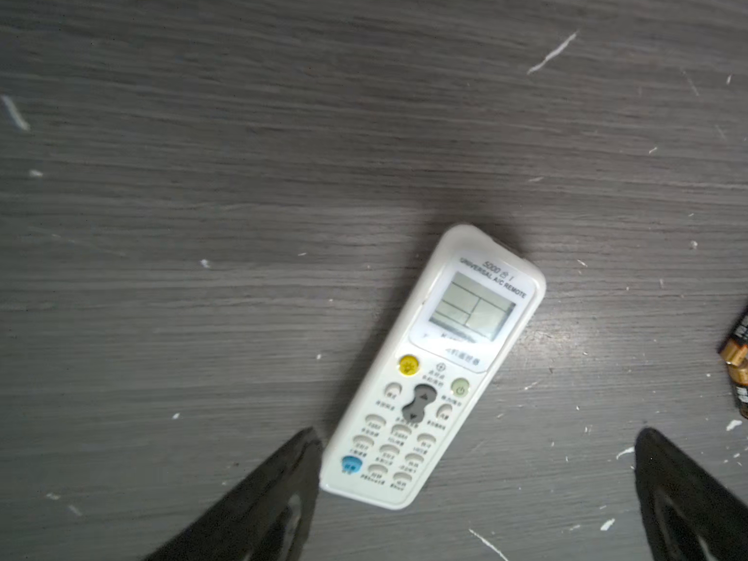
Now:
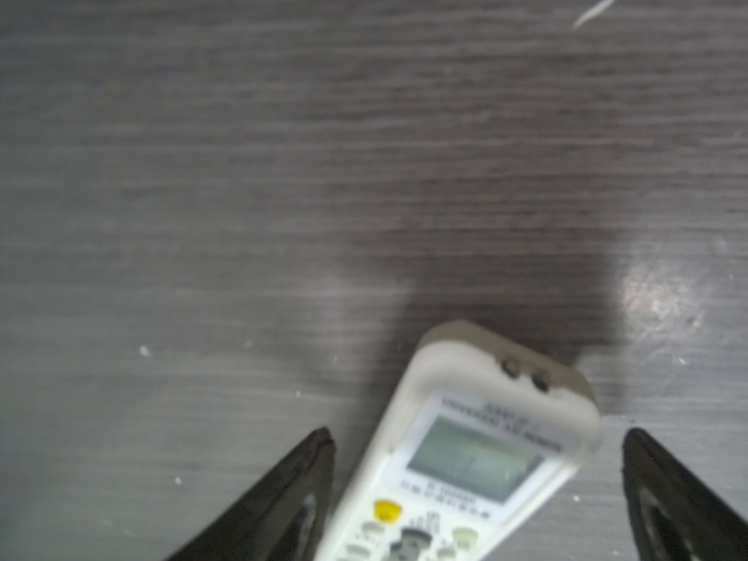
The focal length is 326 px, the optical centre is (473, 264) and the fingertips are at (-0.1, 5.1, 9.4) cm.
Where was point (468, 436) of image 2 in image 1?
[470, 293]
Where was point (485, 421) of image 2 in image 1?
[484, 275]
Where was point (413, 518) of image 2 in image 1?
[426, 372]
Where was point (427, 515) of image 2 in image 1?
[437, 367]
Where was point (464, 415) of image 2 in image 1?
[472, 271]
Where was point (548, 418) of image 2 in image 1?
[520, 270]
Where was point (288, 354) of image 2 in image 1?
[331, 262]
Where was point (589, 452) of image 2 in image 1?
[540, 299]
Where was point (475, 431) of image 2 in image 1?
[477, 284]
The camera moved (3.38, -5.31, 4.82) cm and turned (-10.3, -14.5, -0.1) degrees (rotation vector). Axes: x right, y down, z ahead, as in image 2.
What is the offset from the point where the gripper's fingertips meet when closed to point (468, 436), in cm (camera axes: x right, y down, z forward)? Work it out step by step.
Same point in image 1: (470, 293)
Lens distortion: small
With the camera's turn undone = (470, 293) rotated by (10.3, 14.5, 0.1) degrees = (554, 234)
Parallax in y = 234 − 436 = -202 px
Pixels from centre = 234 − 264 = -30 px
Depth = (focal length × move down − pixels from centre × move ahead) / parallax = (326 × (-5.31) − (-30) × 4.82) / (-202) = (-1731.06 − (-144.6)) / (-202) = -1586.46 / (-202) = 7.9 cm
Right of the camera ≈ -0.1 cm
Down from the camera ≈ 3.9 cm
From the fingertips = (right, down, depth) − fingertips = (-0.1, 3.9, 7.9) − (-0.1, 5.1, 9.4) = (0.0, -1.2, -1.5) cm
Is that point where the fingertips would close? maybe
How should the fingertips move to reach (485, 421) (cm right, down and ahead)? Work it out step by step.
Same point in image 1: (484, 275)
Lens distortion: small
With the camera's turn undone = (484, 275) rotated by (10.3, 14.5, 0.1) degrees = (570, 215)
Parallax in y = 215 − 421 = -206 px
Pixels from centre = 215 − 264 = -49 px
Depth = (focal length × move down − pixels from centre × move ahead) / parallax = (326 × (-5.31) − (-49) × 4.82) / (-206) = (-1731.06 − (-236.18)) / (-206) = -1494.88 / (-206) = 7.3 cm
Right of the camera ≈ 0.3 cm
Down from the camera ≈ 3.3 cm
From the fingertips = (right, down, depth) − fingertips = (0.3, 3.3, 7.3) − (-0.1, 5.1, 9.4) = (0.4, -1.8, -2.1) cm
Is that point where the fingertips would close? no
